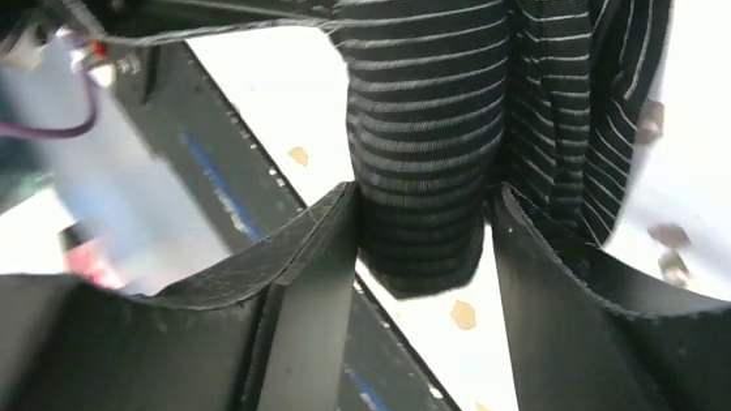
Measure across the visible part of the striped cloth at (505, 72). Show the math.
Real size: about 7.7 cm
Edges: (349, 94), (660, 51)
Size in pixels = sqrt((660 - 349)^2 + (94 - 51)^2) = 314 px
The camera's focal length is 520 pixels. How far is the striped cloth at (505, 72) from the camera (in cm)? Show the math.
Distance from the camera = focal length * real size / size in pixels = 520 * 7.7 / 314 = 12.8 cm
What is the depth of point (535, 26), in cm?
12.3
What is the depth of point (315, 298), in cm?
9.4
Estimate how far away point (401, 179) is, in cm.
12.7
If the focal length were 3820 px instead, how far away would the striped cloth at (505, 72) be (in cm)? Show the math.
Distance from the camera = focal length * real size / size in pixels = 3820 * 7.7 / 314 = 93.7 cm
